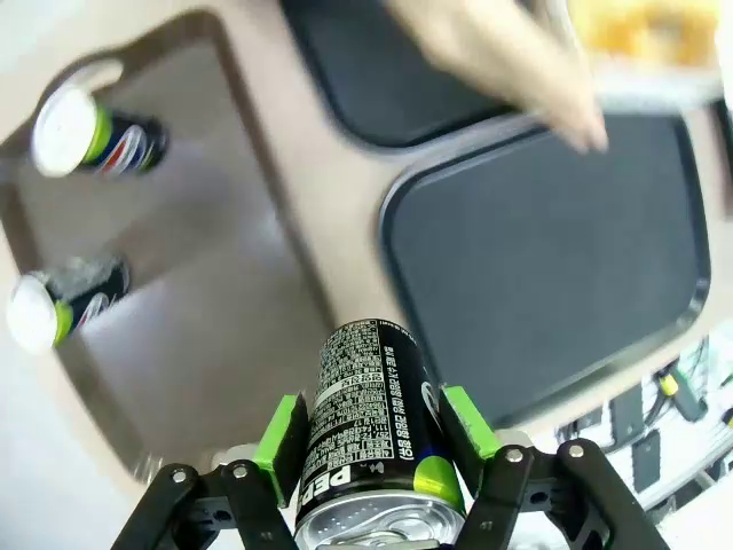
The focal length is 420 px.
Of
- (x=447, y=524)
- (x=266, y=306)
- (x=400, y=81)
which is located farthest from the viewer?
(x=266, y=306)

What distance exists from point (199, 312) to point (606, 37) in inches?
15.90

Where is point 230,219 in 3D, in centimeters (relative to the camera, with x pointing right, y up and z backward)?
(-11.2, 5.1, -32.9)

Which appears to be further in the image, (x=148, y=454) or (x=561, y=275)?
(x=148, y=454)

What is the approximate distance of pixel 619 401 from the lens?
1.845ft

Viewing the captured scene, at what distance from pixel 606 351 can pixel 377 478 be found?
37.2 centimetres

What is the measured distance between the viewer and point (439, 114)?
0.31 meters

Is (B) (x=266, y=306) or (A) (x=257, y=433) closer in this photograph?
(B) (x=266, y=306)

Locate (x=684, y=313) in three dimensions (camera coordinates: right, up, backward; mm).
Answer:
(361, -37, -372)

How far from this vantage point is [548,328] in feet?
1.21

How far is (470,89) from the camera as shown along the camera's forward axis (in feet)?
1.02

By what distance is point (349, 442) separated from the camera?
115 mm

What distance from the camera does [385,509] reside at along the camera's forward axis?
0.319 feet

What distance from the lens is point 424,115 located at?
314 mm

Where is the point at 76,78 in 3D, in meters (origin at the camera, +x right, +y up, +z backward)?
(-0.260, 0.181, -0.275)

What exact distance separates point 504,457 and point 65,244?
0.40 m

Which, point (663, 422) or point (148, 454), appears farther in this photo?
point (663, 422)

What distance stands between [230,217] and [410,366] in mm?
230

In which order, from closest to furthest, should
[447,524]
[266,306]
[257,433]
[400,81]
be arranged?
[447,524], [400,81], [266,306], [257,433]

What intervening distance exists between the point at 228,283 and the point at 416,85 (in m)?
0.23

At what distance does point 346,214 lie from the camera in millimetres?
334

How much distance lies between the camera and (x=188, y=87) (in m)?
0.30

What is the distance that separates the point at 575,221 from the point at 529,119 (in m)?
0.10
